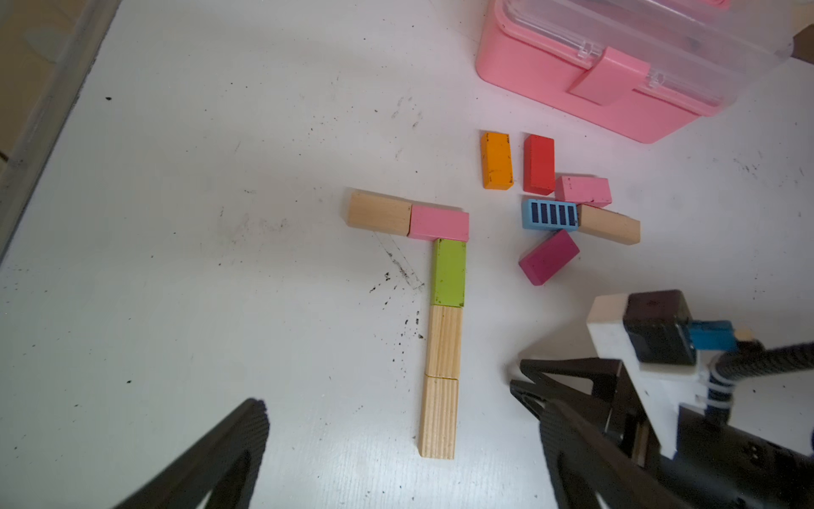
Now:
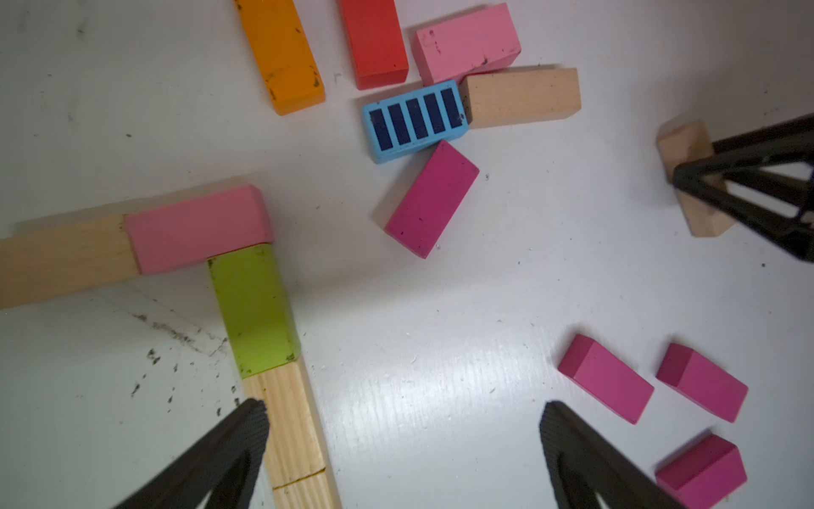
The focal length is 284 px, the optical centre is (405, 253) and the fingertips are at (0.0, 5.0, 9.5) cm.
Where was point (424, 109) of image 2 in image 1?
[557, 211]
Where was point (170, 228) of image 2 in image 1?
[428, 218]
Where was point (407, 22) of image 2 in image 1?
[557, 170]
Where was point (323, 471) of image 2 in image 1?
[456, 380]
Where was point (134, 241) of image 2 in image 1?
[412, 216]
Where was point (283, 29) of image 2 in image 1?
[503, 154]
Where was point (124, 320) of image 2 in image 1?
[381, 252]
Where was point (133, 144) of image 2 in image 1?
[417, 176]
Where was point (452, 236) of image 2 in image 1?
[552, 281]
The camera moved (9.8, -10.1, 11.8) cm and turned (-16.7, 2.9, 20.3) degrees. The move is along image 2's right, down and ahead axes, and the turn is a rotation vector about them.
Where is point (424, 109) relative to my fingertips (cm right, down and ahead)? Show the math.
Same point in image 1: (557, 211)
Lens distortion: small
Corrected for the turn = (557, 211) rotated by (16.7, -2.9, -20.3) degrees = (515, 69)
Parallax in x = 515 - 424 = 91 px
Pixels from centre = 515 - 405 = 110 px
Depth = (focal length * move right - pixels from centre * move ahead) / parallax = (284 * 9.8 - 110 * 11.8) / 91 = (2783.2 - 1298) / 91 = 1485.2 / 91 = 16.3 cm
Right of the camera ~ 1.0 cm
Down from the camera ~ -7.7 cm
From the fingertips = (right, down, depth) - fingertips = (1.0, -7.7, 16.3) - (0.0, 5.0, 9.5) = (1.0, -12.7, 6.8) cm
Between the fingers? no
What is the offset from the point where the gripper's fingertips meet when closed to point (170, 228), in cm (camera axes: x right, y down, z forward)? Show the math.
Same point in image 1: (428, 218)
Lens distortion: small
Corrected for the turn = (428, 218) rotated by (16.7, -2.9, -20.3) degrees = (385, 126)
Parallax in x = 385 - 170 = 215 px
Pixels from centre = 385 - 405 = -20 px
Depth = (focal length * move right - pixels from centre * move ahead) / parallax = (284 * 9.8 - (-20) * 11.8) / 215 = (2783.2 - (-236)) / 215 = 3019.2 / 215 = 14.0 cm
Right of the camera ~ -11.7 cm
Down from the camera ~ -1.1 cm
From the fingertips = (right, down, depth) - fingertips = (-11.7, -1.1, 14.0) - (0.0, 5.0, 9.5) = (-11.7, -6.1, 4.5) cm
Between the fingers? no
